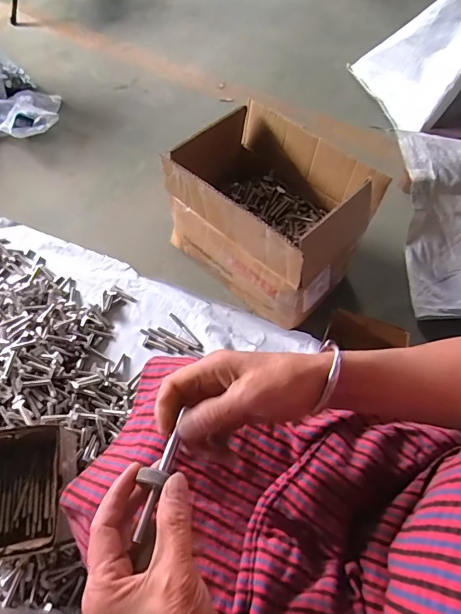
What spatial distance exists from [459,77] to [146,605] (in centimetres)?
125.4

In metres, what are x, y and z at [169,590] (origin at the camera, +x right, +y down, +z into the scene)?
(-0.035, 0.160, 0.245)

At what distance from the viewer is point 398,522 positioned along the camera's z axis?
1.212ft

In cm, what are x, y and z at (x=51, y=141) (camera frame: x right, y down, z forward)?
(-51.9, -48.0, 118.6)

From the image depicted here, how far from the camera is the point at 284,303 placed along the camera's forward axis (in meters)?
0.789

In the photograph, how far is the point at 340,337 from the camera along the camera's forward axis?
819 mm

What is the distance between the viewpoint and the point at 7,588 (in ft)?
1.994

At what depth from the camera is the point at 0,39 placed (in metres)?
1.520

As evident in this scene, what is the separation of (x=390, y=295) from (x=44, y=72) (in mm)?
1327

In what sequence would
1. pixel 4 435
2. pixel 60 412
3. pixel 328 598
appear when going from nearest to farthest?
pixel 328 598 < pixel 4 435 < pixel 60 412

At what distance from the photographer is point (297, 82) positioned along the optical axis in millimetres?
1375

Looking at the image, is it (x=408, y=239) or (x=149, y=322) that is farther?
(x=408, y=239)

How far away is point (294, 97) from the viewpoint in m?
1.405

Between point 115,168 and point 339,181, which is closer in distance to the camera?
point 339,181

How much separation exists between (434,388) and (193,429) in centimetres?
20.1

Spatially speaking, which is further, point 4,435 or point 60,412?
point 60,412

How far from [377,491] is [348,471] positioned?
0.029m

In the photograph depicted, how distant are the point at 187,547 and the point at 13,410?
0.559 m

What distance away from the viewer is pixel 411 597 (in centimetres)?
25.1

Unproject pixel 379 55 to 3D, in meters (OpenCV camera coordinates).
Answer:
(0.431, -0.732, 1.214)

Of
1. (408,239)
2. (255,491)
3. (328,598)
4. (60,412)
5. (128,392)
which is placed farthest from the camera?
(408,239)

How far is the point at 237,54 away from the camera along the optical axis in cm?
139.2

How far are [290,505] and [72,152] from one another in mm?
1072
